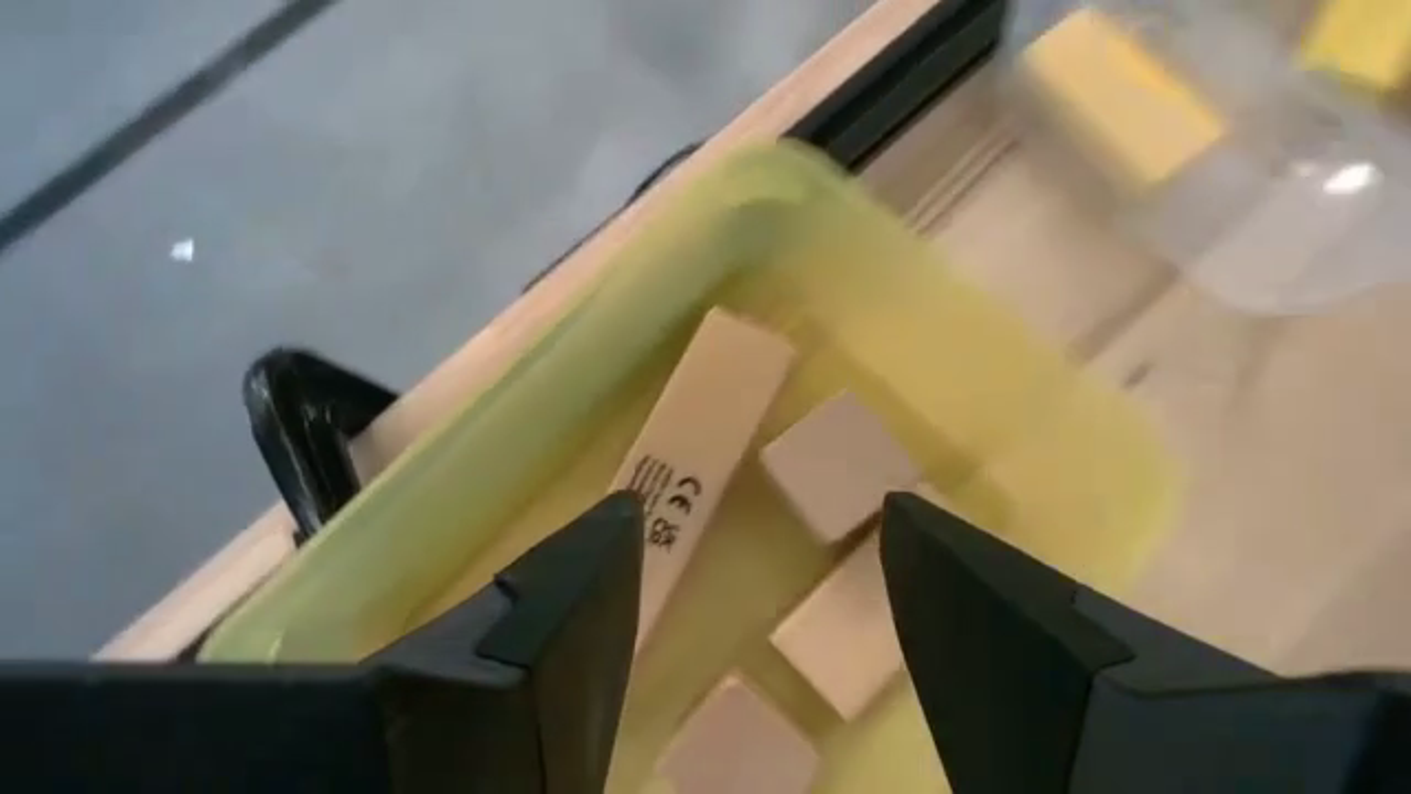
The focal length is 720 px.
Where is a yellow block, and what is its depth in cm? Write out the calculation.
Pixel: (1138, 120)
Edges: (1074, 142), (1157, 59)
Apparent size = sqrt((1157 - 1074)^2 + (142 - 59)^2) = 117 px
Actual size ≈ 3.6 cm
Depth = focal length * actual size / apparent size = 720 * 3.6 / 117 = 22.2 cm
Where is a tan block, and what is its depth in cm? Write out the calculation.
Pixel: (834, 462)
Edges: (789, 504), (887, 429)
Apparent size = sqrt((887 - 789)^2 + (504 - 429)^2) = 123 px
Actual size ≈ 3.2 cm
Depth = focal length * actual size / apparent size = 720 * 3.2 / 123 = 18.7 cm
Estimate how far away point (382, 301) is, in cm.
122.6
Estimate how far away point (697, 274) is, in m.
0.20
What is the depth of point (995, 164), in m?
0.23
